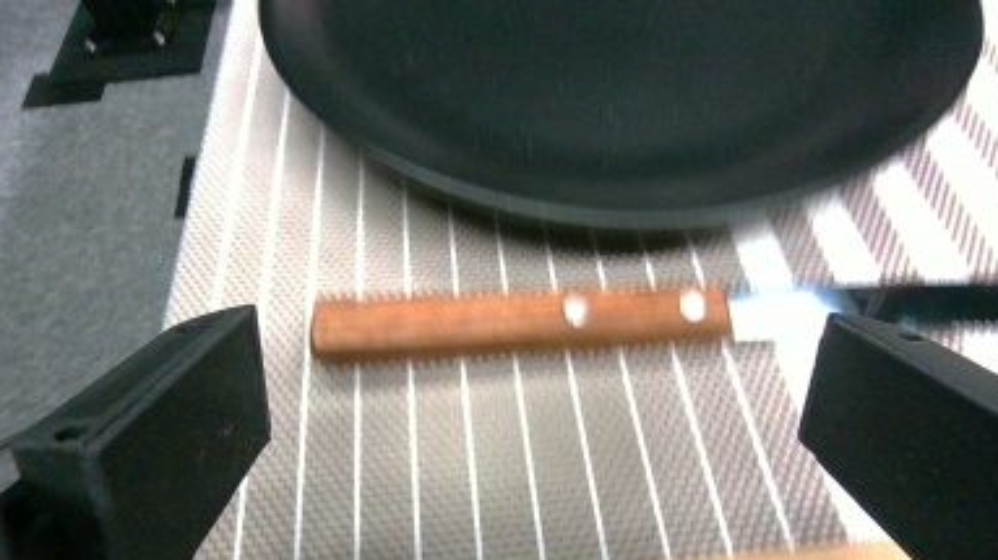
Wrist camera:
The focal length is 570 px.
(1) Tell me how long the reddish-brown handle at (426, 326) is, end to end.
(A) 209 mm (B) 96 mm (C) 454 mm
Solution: (B)
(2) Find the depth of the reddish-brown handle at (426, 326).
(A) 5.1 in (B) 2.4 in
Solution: (A)
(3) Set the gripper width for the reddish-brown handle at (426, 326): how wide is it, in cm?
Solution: 1.3 cm
